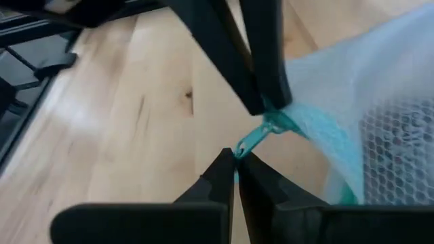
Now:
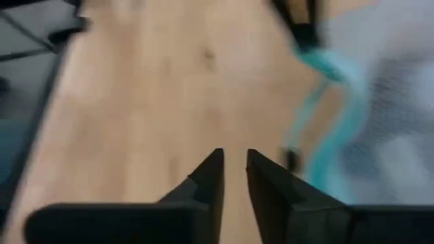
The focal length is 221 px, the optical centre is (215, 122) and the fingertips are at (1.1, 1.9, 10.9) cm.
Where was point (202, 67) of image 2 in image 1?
[179, 106]
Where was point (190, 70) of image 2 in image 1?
[166, 108]
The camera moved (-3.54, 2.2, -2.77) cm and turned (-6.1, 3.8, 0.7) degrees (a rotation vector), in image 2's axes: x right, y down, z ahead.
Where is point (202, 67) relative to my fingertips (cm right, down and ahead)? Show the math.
In image 1: (179, 106)
Lens distortion: small
With the camera's turn undone = (179, 106) rotated by (6.1, -3.8, -0.7) degrees = (163, 82)
Disparity in x = 163 − 202 = -39 px
Pixels from centre = 163 − 215 = -52 px
Depth = (focal length × move right − pixels from centre × move ahead) / disparity = (221 × (-3.54) − (-52) × (-2.77)) / (-39) = (-782.34 − 144.04) / (-39) = -926.38 / (-39) = 23.8 cm
Right of the camera = (x − centre x) × depth / focal length = (202 − 215) × 23.8 / 221 = -1.4 cm
Down from the camera = (y − centre y) × depth / focal length = (67 − 122) × 23.8 / 221 = -5.9 cm
From the fingertips = (right, down, depth) − fingertips = (-1.4, -5.9, 23.8) − (1.1, 1.9, 10.9) = (-2.5, -7.8, 12.9) cm
Would the fingertips close on that exact spot? no
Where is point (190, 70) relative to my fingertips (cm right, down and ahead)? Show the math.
In image 1: (166, 108)
Lens distortion: small
With the camera's turn undone = (166, 108) rotated by (6.1, -3.8, -0.7) degrees = (149, 84)
Disparity in x = 149 − 190 = -41 px
Pixels from centre = 149 − 215 = -66 px
Depth = (focal length × move right − pixels from centre × move ahead) / disparity = (221 × (-3.54) − (-66) × (-2.77)) / (-41) = (-782.34 − 182.82) / (-41) = -965.16 / (-41) = 23.5 cm
Right of the camera = (x − centre x) × depth / focal length = (190 − 215) × 23.5 / 221 = -2.7 cm
Down from the camera = (y − centre y) × depth / focal length = (70 − 122) × 23.5 / 221 = -5.5 cm
From the fingertips = (right, down, depth) − fingertips = (-2.7, -5.5, 23.5) − (1.1, 1.9, 10.9) = (-3.8, -7.4, 12.6) cm
Would the fingertips close on that exact spot? no
